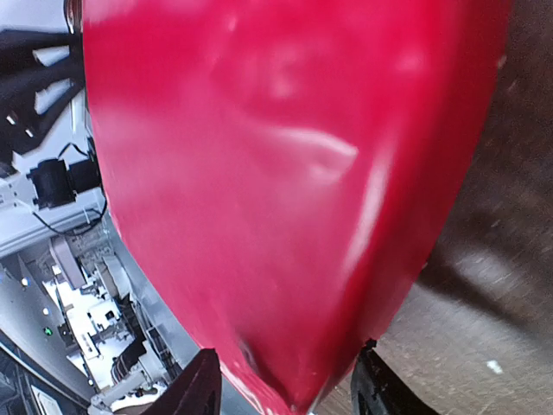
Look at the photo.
Q1. Is the spot at <420, 354> in excess of 20 centimetres from the lens?
A1. No.

Q2. In the actual world, the spot at <79, 121> is how far from the spot at <498, 149>? Tell me briefly.
A2. 48.3 centimetres

Q3. Say whether the spot at <52, 228> sits closer to the lens than the spot at <480, 164> does.
A3. No.

Q4. What's the distance to the spot at <465, 315> from the camera position? Tell me briefly.
A4. It's 9.1 centimetres away.

Q5. Need the camera-distance difference: the spot at <79, 121> minus the spot at <501, 359>. Tell me briefly.
A5. Approximately 27.8 centimetres.

Q6. distance from the spot at <501, 359> to the spot at <420, 354>? Tell me briefly.
A6. The distance is about 3.9 centimetres.

